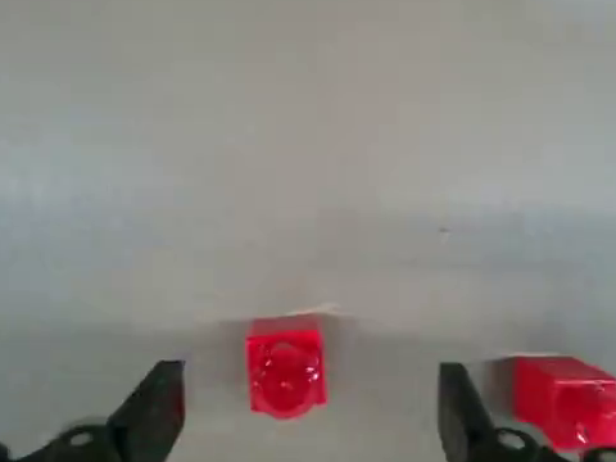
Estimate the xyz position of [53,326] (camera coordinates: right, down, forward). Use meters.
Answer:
(-0.119, 0.045, 0.241)

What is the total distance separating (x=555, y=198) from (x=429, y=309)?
8.5 cm

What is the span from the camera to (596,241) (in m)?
0.243

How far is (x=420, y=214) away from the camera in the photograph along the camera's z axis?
24.2 centimetres

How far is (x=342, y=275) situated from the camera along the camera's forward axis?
0.794 ft

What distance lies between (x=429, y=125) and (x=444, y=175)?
2.6 centimetres

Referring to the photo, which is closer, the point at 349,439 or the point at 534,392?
the point at 534,392

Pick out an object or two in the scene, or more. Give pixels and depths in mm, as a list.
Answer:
- end red block (288,372): 198 mm

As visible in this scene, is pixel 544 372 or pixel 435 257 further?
pixel 435 257

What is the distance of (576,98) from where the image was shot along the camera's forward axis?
0.241m

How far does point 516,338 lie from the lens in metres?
0.244

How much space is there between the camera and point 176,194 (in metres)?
0.240

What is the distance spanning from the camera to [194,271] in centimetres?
24.1

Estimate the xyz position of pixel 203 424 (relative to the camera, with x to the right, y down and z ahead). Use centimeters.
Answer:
(-4.9, 9.2, 24.3)

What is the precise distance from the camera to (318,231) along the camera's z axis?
0.241 m

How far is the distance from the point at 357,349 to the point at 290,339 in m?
0.048

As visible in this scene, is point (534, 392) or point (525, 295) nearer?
point (534, 392)

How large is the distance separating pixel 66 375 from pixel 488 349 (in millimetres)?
203
